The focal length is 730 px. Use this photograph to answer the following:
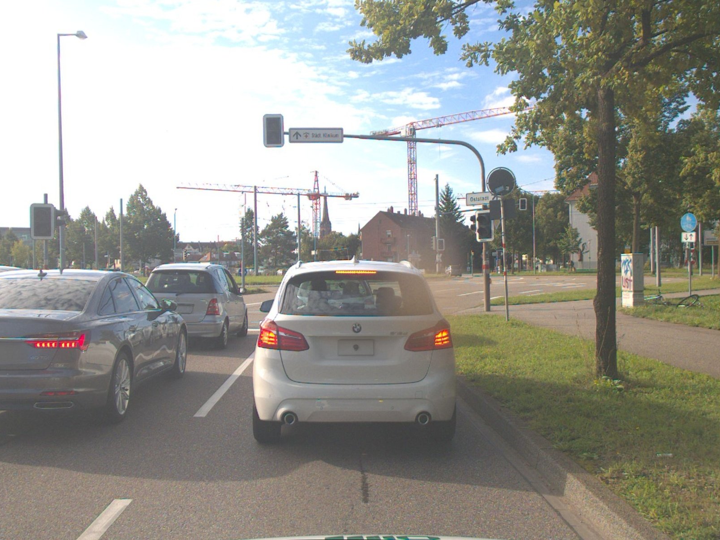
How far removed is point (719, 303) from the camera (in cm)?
2122

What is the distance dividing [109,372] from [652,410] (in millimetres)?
4994

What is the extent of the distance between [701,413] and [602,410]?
848 mm

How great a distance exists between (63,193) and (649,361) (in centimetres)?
2248

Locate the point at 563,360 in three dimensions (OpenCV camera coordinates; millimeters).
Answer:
(2802, 1183, 10089)

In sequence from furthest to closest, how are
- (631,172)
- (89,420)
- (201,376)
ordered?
(631,172), (201,376), (89,420)

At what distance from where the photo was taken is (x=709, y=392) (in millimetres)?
7691

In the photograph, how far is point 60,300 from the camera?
6916 mm

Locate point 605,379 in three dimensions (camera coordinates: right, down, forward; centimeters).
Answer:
(270, 115, 808)

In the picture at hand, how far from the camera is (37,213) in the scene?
20603 mm

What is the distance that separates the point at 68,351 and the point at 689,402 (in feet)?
19.0

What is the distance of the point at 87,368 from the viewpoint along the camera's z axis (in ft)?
20.9

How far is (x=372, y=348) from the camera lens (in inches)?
231

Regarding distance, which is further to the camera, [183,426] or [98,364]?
[183,426]

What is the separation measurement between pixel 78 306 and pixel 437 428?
11.9 feet

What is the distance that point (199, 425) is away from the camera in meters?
7.10

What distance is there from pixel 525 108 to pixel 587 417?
511cm

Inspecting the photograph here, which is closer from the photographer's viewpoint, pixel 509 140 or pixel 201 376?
pixel 509 140

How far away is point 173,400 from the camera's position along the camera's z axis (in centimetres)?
847

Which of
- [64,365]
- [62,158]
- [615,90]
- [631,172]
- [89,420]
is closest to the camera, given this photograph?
[64,365]

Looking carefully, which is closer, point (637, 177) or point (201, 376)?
point (201, 376)

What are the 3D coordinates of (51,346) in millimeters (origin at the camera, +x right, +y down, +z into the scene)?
(-2674, 629, 6234)

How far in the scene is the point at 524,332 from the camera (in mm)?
14246
